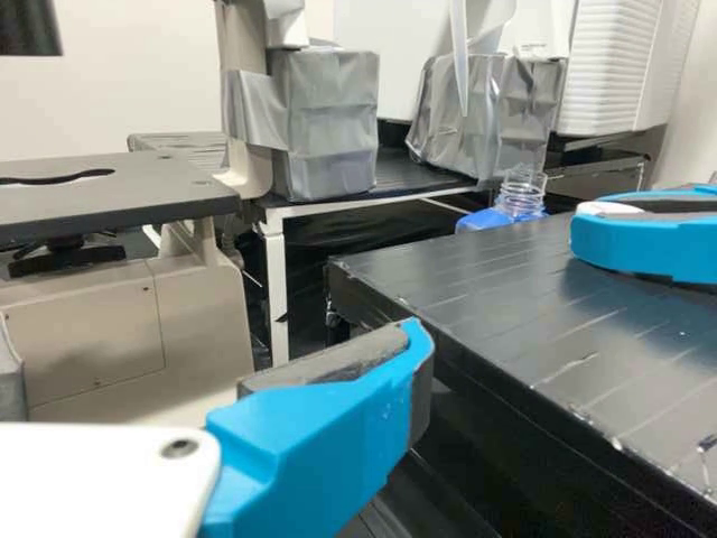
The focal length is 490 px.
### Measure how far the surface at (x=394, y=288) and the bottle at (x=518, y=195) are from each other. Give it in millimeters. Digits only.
192

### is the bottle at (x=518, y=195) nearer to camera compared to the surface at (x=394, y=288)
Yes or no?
no

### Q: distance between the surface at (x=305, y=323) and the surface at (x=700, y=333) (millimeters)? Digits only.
366

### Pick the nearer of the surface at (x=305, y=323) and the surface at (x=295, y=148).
surface at (x=295, y=148)

